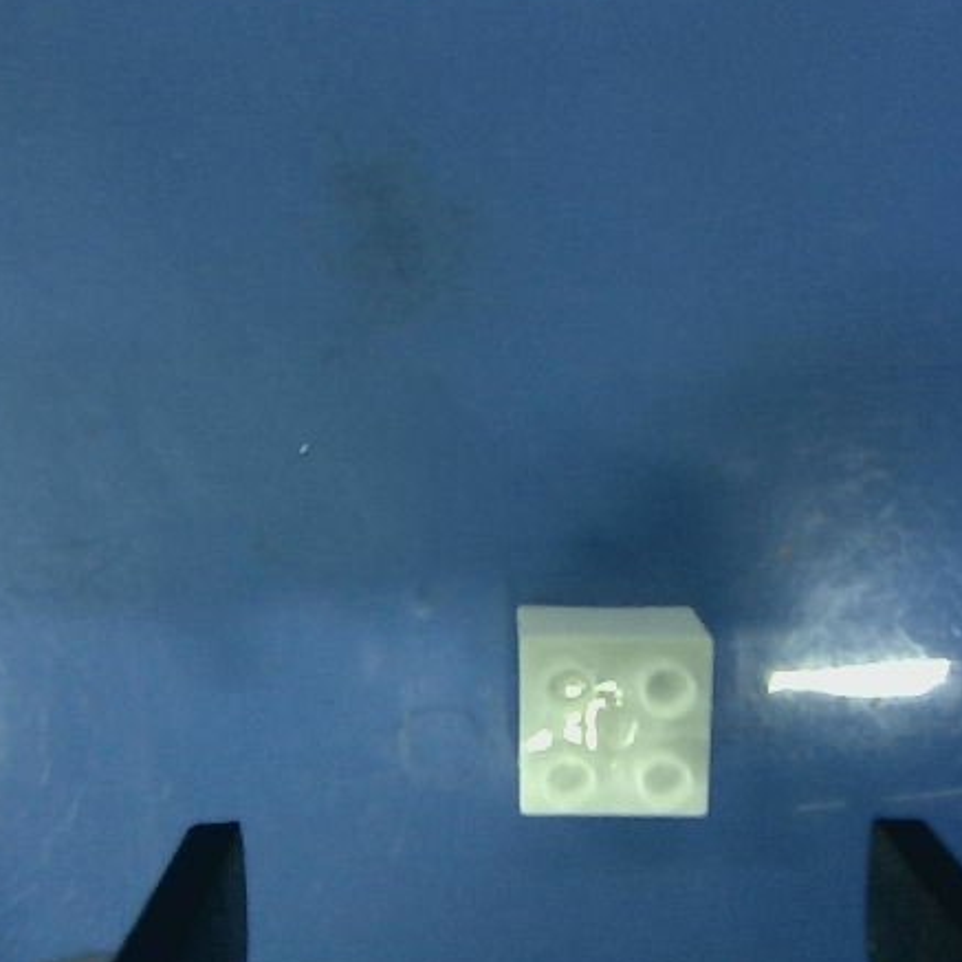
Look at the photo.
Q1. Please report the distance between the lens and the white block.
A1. I'd say 16.9 cm.

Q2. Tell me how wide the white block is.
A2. I'd say 3.2 cm.

